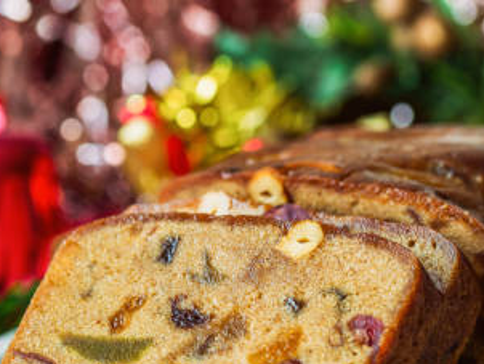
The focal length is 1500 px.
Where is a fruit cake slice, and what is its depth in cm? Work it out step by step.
Position in the image: (217, 347)
Edge pixels: (5, 356), (425, 331)
Span in the image = √((425 - 5)² + (356 - 331)²) = 421 px
Actual span ≈ 8.9 cm
Distance from the camera = focal length × actual span / span in the image = 1500 × 8.9 / 421 = 31.7 cm
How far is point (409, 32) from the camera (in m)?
0.468
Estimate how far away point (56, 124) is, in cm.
52.8
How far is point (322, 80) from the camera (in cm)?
47.7
